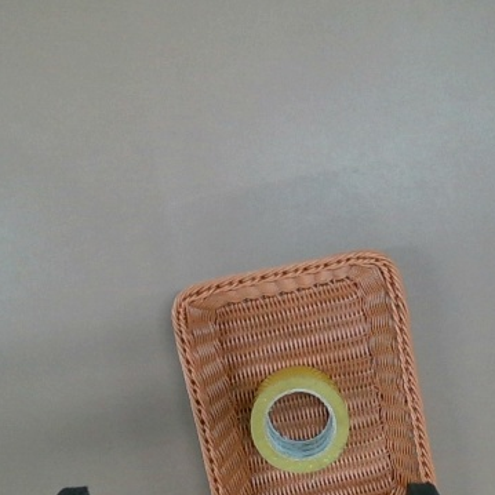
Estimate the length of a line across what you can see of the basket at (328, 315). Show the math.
Real size: about 24.5 cm
Edges: (198, 437), (420, 393)
Size in pixels = sqrt((420 - 198)^2 + (437 - 393)^2) = 226 px
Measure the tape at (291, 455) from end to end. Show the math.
Real size: about 11.9 cm
Edges: (299, 367), (299, 472)
Size in pixels = 472 - 367 = 105 px
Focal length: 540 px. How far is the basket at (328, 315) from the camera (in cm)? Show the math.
Depth = focal length * real size / size in pixels = 540 * 24.5 / 226 = 58.5 cm
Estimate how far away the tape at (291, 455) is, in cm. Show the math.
Depth = focal length * real size / size in pixels = 540 * 11.9 / 105 = 61.2 cm
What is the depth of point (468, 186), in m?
0.598
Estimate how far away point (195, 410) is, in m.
0.584
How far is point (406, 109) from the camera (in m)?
0.588
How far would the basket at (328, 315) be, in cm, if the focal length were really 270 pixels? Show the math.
Depth = focal length * real size / size in pixels = 270 * 24.5 / 226 = 29.3 cm
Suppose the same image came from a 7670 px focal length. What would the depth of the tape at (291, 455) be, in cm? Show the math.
Depth = focal length * real size / size in pixels = 7670 * 11.9 / 105 = 869.3 cm
